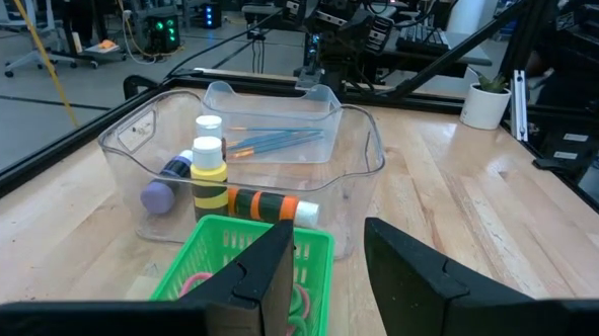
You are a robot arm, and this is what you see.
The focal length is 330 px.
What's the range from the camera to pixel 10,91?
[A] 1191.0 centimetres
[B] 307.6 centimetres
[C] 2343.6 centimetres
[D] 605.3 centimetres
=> [B]
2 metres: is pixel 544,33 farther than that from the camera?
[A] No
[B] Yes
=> [A]
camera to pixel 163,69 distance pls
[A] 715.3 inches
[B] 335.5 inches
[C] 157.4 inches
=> [C]
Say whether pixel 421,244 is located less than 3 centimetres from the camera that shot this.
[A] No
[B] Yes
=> [A]
